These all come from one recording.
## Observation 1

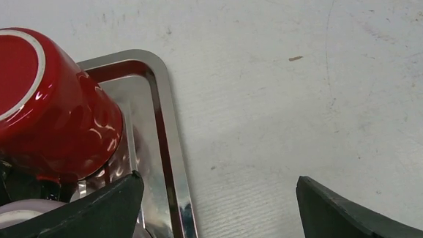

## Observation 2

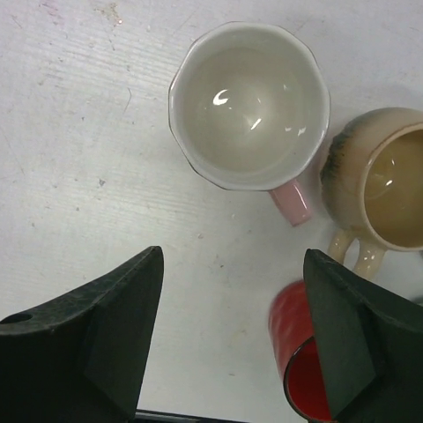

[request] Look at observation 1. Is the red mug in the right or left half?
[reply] left
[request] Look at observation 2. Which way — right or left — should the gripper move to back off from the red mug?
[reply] left
